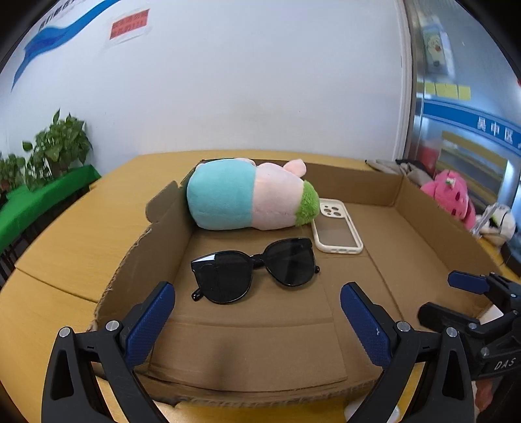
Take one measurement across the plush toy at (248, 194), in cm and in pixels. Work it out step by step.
Physical span ≈ 16.7 cm
Edges: (186, 194), (316, 194)
Span in the image = 316 − 186 = 130 px
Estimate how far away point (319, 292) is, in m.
0.205
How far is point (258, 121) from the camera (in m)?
0.785
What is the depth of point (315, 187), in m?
0.375
